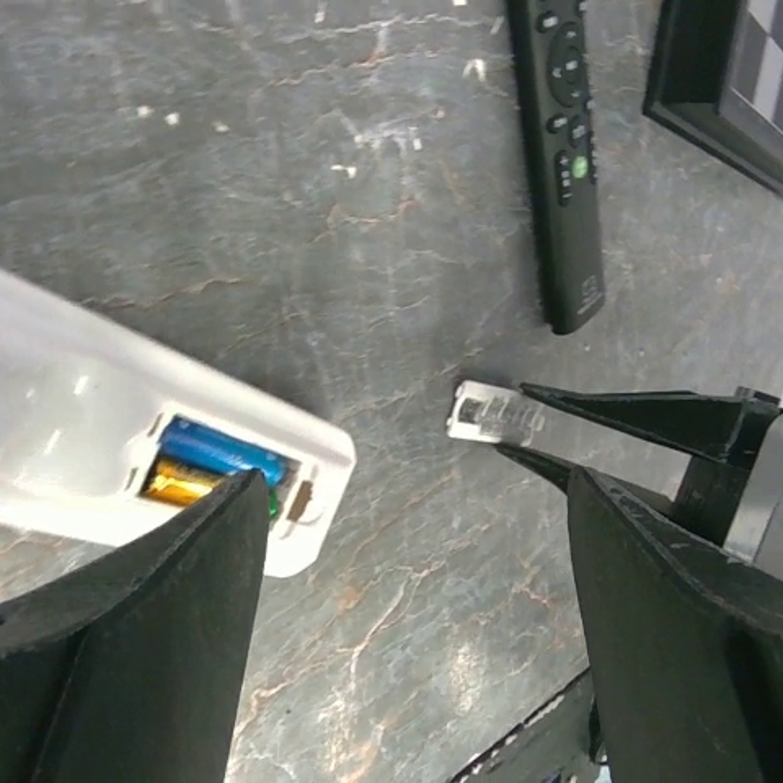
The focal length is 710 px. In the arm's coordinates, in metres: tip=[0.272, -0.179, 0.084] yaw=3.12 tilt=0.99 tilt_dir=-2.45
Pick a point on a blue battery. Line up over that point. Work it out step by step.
Blue battery: pixel (196, 444)
Spot straight below the gripper: (251, 421)
Error right in the picture ≈ -0.016 m
Error up in the picture ≈ -0.001 m
Picture right, in the arm's axes = (cos(yaw), sin(yaw)) = (cos(3.12), sin(3.12)) = (-1.000, 0.022)
Picture up, in the arm's axes = (-sin(yaw), cos(yaw)) = (-0.022, -1.000)
Move = error right × picture right + error up × picture up = -0.016 × (-1.000, 0.022) + (-0.001) × (-0.022, -1.000) = (0.016, 0.001) m
Goal = tip + move = (0.272, -0.179) + (0.016, 0.001) = (0.288, -0.178) m
Distance to move = √(0.016² + 0.001²) = 0.016 m
Lined up before moving (within 0.02 m)? 0.016 < 0.02, so yes
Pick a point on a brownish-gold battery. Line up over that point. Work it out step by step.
Brownish-gold battery: pixel (176, 482)
Spot straight below the gripper: (251, 421)
Error right in the picture ≈ -0.023 m
Error up in the picture ≈ -0.009 m
Picture right, in the arm's axes = (cos(yaw), sin(yaw)) = (cos(3.12), sin(3.12)) = (-1.000, 0.022)
Picture up, in the arm's axes = (-sin(yaw), cos(yaw)) = (-0.022, -1.000)
Move = error right × picture right + error up × picture up = -0.023 × (-1.000, 0.022) + (-0.009) × (-0.022, -1.000) = (0.023, 0.008) m
Goal = tip + move = (0.272, -0.179) + (0.023, 0.008) = (0.295, -0.171) m
Distance to move = √(0.023² + 0.008²) = 0.024 m
Lined up before moving (within 0.02 m)? 0.024 ≥ 0.02, so no
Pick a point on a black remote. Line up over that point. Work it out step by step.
Black remote: pixel (565, 309)
Spot straight below the gripper: (251, 421)
Error right in the picture ≈ 0.174 m
Error up in the picture ≈ 0.004 m
Picture right, in the arm's axes = (cos(yaw), sin(yaw)) = (cos(3.12), sin(3.12)) = (-1.000, 0.022)
Picture up, in the arm's axes = (-sin(yaw), cos(yaw)) = (-0.022, -1.000)
Move = error right × picture right + error up × picture up = 0.174 × (-1.000, 0.022) + 0.004 × (-0.022, -1.000) = (-0.174, 0.000) m
Goal = tip + move = (0.272, -0.179) + (-0.174, 0.000) = (0.098, -0.179) m
Distance to move = √((-0.174)² + 0.000²) = 0.174 m
Lined up before moving (within 0.02 m)? 0.174 ≥ 0.02, so no
